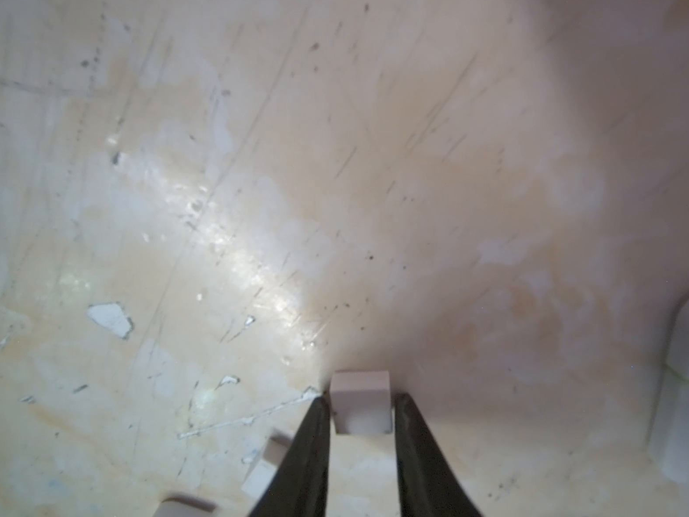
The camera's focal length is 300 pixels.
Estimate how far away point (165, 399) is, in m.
0.101
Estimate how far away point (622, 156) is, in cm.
6.8
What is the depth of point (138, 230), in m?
0.081
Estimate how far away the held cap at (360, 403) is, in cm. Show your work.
True span ≈ 1.9 cm
Edge pixels: (359, 370), (362, 434)
Span in the image = √((362 − 359)² + (434 − 370)²) = 64 px
Distance = focal length × true span / span in the image = 300 × 1.9 / 64 = 8.9 cm
